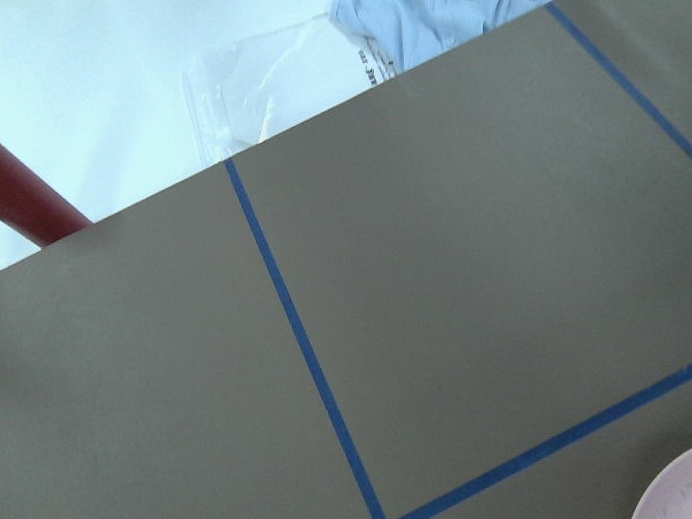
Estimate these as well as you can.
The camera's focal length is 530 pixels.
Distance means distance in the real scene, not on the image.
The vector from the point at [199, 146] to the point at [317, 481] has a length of 44.5 centimeters.
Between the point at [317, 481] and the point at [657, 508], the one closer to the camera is the point at [657, 508].
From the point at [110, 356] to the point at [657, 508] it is 47.0 centimeters.
